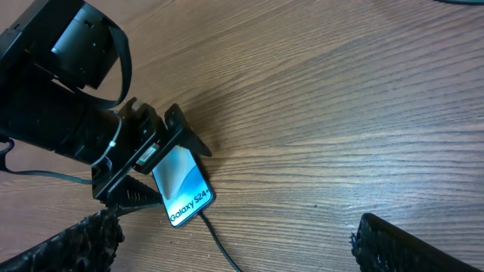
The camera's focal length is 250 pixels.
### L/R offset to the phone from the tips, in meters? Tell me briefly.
0.090m to the left, approximately.

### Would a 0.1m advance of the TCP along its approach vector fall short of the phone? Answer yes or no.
Yes.

